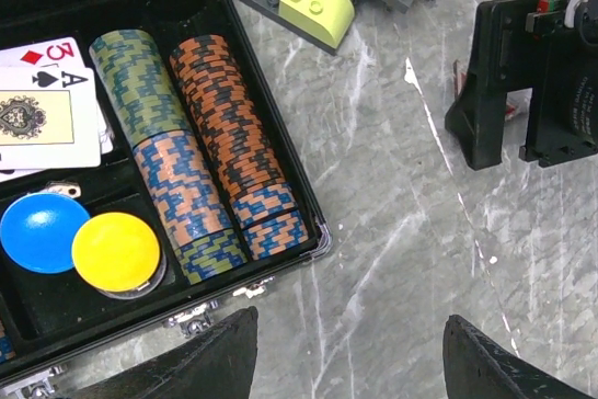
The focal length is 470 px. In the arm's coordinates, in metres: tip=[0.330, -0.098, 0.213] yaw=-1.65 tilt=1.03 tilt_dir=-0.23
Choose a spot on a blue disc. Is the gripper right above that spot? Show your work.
Blue disc: pixel (44, 232)
Where the gripper would land: (293, 322)
Offset right in the image ≈ -0.155 m
Offset up in the image ≈ 0.053 m
Image right, in the arm's axes = (cos(yaw), sin(yaw)) = (cos(-1.65), sin(-1.65)) = (-0.079, -0.997)
Image up, in the arm's axes = (-sin(yaw), cos(yaw)) = (0.997, -0.079)
Move = offset right * image right + offset up * image up = -0.155 * (-0.079, -0.997) + 0.053 * (0.997, -0.079) = (0.065, 0.150) m
Target = tip + move = (0.330, -0.098) + (0.065, 0.150) = (0.395, 0.052) m
Distance to move = sqrt(0.065^2 + 0.150^2) = 0.163 m
Lined up (within 0.02 m)? 0.163 >= 0.02, so no
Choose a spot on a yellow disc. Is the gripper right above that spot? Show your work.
Yellow disc: pixel (116, 251)
Where the gripper would land: (293, 322)
Offset right in the image ≈ -0.114 m
Offset up in the image ≈ 0.043 m
Image right, in the arm's axes = (cos(yaw), sin(yaw)) = (cos(-1.65), sin(-1.65)) = (-0.079, -0.997)
Image up, in the arm's axes = (-sin(yaw), cos(yaw)) = (0.997, -0.079)
Move = offset right * image right + offset up * image up = -0.114 * (-0.079, -0.997) + 0.043 * (0.997, -0.079) = (0.052, 0.110) m
Target = tip + move = (0.330, -0.098) + (0.052, 0.110) = (0.382, 0.012) m
Distance to move = sqrt(0.052^2 + 0.110^2) = 0.122 m
Lined up (within 0.02 m)? 0.122 >= 0.02, so no
